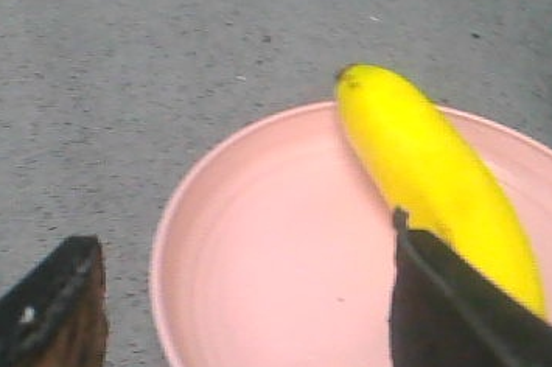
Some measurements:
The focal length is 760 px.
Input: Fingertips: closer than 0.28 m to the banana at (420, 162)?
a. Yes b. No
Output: a.
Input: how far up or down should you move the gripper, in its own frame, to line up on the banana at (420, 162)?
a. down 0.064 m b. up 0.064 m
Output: a.
